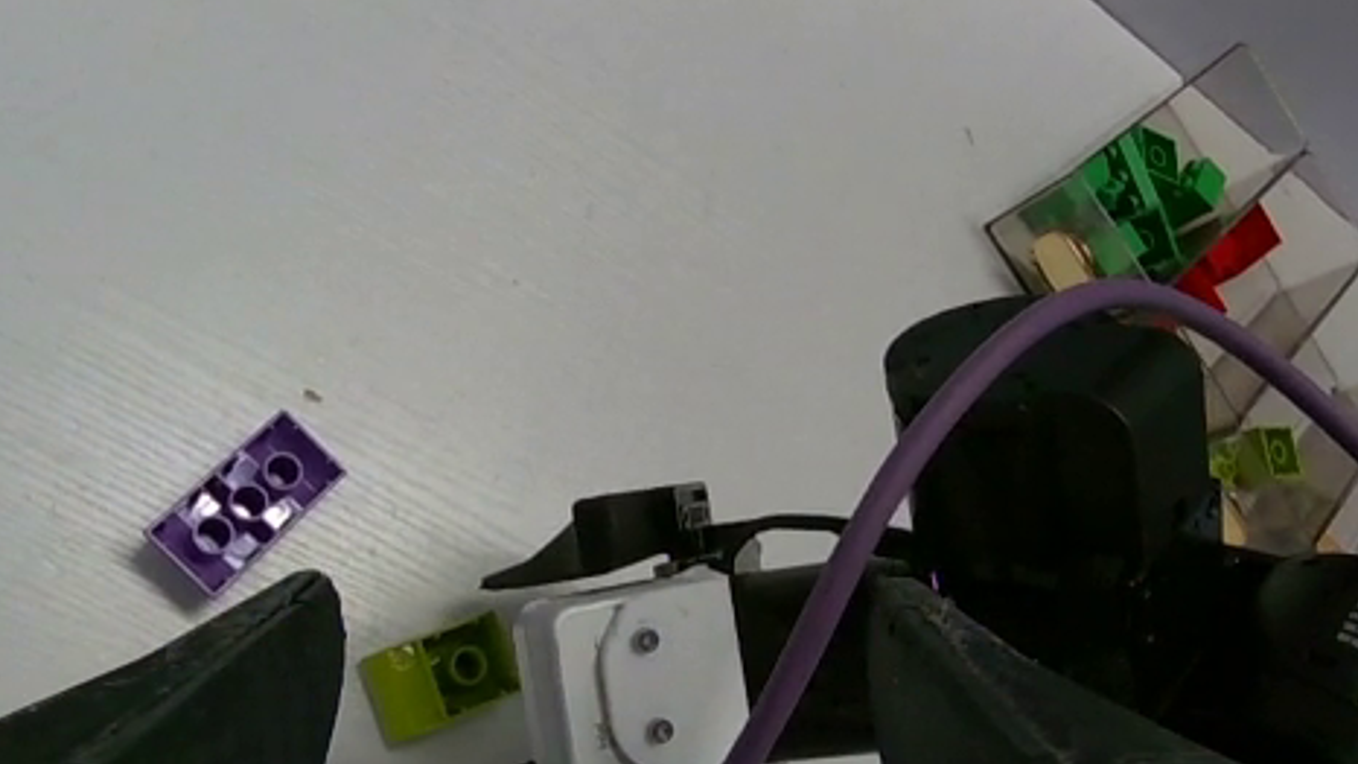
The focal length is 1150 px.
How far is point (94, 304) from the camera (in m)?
0.399
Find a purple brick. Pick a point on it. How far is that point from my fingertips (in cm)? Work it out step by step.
Where the fingertips would meet: at (601, 600), depth ~ 14.9 cm
Purple brick: at (278, 473), depth ~ 40.5 cm
Forward = object depth - fingertip depth = 40.5 - 14.9 = 25.6 cm
Right of the fingertips ~ -12.4 cm
Down from the fingertips ~ -1.6 cm
Distance = sqrt(forward**2 + right**2 + down**2) = sqrt(25.6**2 + (-12.4)**2 + (-1.6)**2) = 28.5 cm
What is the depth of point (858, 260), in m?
0.579
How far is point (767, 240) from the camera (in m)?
0.553
